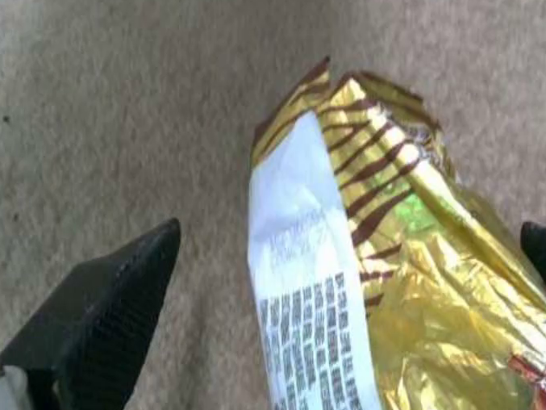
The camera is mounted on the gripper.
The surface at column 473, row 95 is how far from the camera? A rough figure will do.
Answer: 149 millimeters.
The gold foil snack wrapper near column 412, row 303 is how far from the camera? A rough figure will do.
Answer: 88 millimeters.
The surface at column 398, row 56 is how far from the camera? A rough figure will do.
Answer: 167 millimeters.
